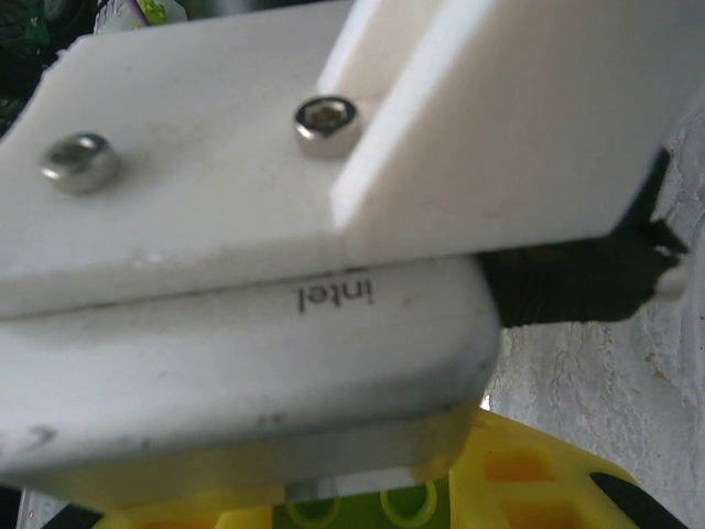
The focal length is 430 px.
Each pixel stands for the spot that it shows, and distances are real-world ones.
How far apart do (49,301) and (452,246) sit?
1.13 inches

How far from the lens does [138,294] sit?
0.099ft

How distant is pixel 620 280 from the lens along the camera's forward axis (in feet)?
0.118

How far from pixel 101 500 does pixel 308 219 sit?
0.030m

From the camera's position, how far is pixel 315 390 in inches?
1.07

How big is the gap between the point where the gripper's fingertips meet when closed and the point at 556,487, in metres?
0.044

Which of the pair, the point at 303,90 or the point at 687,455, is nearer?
the point at 303,90

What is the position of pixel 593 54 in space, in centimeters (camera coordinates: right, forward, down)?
(1.5, 2.6, -1.3)

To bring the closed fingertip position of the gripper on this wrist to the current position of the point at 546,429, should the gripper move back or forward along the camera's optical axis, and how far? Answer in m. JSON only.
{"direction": "forward", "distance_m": 0.114}

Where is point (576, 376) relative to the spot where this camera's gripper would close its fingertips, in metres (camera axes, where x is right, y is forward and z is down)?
(0.105, 0.111, 0.018)

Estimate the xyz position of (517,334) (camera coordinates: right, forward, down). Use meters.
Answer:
(0.085, 0.224, 0.036)

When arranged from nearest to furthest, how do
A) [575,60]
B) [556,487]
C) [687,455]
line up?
[575,60] → [556,487] → [687,455]

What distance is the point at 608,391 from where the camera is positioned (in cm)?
19.4

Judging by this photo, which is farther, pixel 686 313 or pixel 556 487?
pixel 686 313

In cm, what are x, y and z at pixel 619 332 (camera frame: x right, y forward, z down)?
(12.2, 19.6, 3.1)

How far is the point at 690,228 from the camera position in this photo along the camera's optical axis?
0.186 metres

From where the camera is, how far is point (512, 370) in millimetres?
223

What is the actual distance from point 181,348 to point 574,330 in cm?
21.7

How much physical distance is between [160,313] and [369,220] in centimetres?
1.6

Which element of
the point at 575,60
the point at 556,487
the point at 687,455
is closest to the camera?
the point at 575,60

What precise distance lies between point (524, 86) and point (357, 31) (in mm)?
16

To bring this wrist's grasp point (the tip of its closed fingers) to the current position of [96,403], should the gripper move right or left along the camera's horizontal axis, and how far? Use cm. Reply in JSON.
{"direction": "left", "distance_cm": 1.7}

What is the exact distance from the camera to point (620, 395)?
0.628 feet

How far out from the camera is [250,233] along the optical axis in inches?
1.14

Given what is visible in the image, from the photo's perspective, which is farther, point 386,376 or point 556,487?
point 556,487

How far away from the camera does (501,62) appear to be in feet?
0.083
